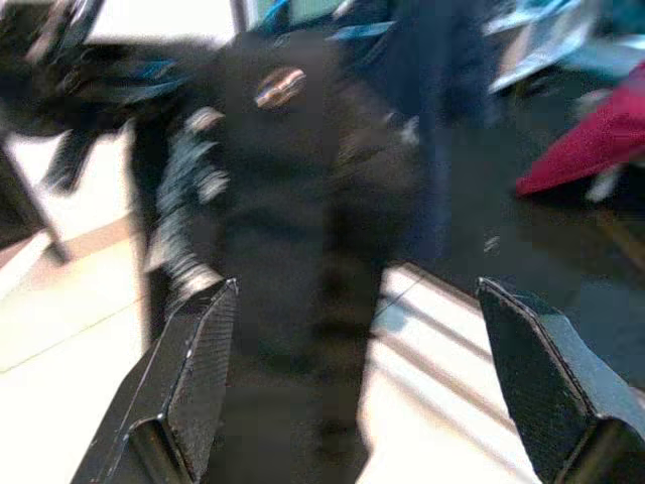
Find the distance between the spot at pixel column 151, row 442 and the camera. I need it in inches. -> 2.6 in
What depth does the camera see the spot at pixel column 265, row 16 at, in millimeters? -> 520 mm
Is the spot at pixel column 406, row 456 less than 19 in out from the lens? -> no
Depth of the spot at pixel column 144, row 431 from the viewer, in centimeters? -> 6.6 cm
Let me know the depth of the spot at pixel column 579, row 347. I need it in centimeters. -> 7.7 cm
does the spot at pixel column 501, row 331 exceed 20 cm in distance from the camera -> no
